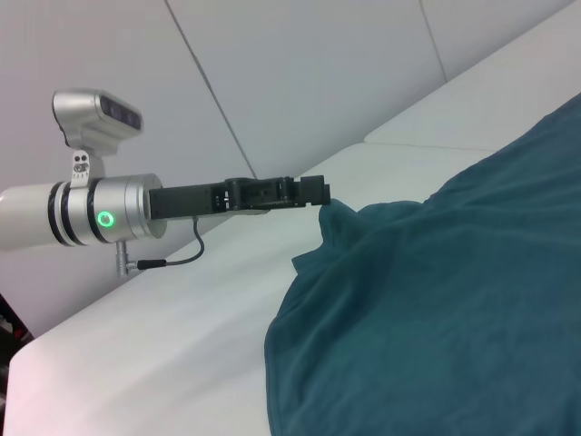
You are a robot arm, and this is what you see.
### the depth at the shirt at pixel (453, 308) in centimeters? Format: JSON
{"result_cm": 40.2}

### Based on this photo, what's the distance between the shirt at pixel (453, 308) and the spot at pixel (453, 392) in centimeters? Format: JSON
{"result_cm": 8.2}

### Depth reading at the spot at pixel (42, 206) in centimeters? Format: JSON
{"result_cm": 42.3}

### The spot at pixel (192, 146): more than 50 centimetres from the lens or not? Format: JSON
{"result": true}

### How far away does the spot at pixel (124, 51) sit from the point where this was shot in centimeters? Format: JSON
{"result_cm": 77.2}

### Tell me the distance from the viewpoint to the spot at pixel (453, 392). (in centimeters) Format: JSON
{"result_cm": 33.4}

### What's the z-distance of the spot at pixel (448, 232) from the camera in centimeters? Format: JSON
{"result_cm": 49.2}

